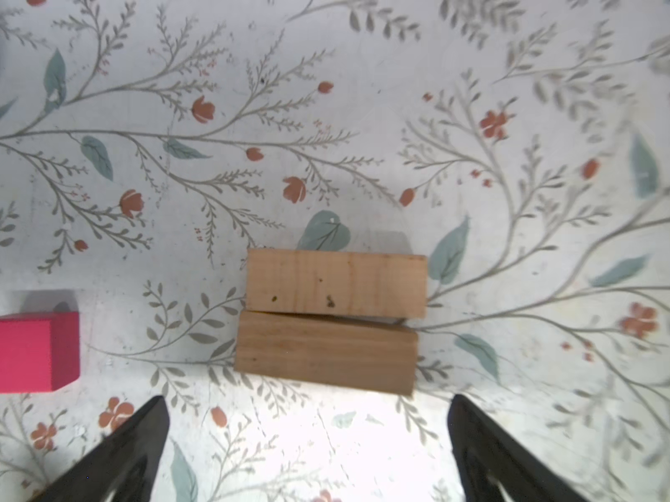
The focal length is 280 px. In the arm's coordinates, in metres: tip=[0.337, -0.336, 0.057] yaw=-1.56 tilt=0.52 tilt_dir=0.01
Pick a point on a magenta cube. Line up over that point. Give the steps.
Magenta cube: at (28, 353)
Going straight down, the gripper lands at: (304, 386)
Offset right in the picture ≈ -0.116 m
Offset up in the picture ≈ 0.012 m
Picture right, in the arm's axes = (cos(yaw), sin(yaw)) = (cos(-1.56), sin(-1.56)) = (0.011, -1.000)
Picture up, in the arm's axes = (-sin(yaw), cos(yaw)) = (1.000, 0.011)
Move = offset right × picture right + offset up × picture up = -0.116 × (0.011, -1.000) + 0.012 × (1.000, 0.011) = (0.011, 0.116) m
New position = tip + move = (0.337, -0.336) + (0.011, 0.116) = (0.348, -0.220) m
Length of the move = √(0.011² + 0.116²) = 0.117 m
Lined up before moving (within 0.02 m)? 0.117 ≥ 0.02, so no
